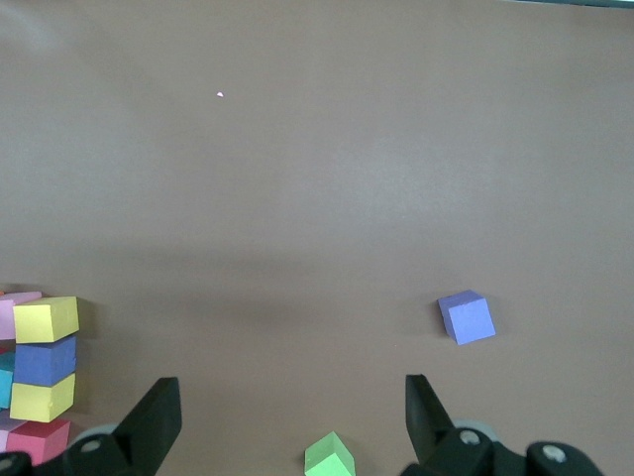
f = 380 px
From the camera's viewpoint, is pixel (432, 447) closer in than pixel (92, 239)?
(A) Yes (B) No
A

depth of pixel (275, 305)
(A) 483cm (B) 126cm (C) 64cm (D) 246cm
C

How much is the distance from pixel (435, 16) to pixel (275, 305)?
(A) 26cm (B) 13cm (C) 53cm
C

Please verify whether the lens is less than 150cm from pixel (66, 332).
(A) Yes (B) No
A

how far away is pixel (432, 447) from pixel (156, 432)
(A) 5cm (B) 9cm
B

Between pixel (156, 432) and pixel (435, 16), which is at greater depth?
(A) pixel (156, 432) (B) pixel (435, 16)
B

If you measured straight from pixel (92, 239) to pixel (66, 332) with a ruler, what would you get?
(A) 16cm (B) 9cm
A

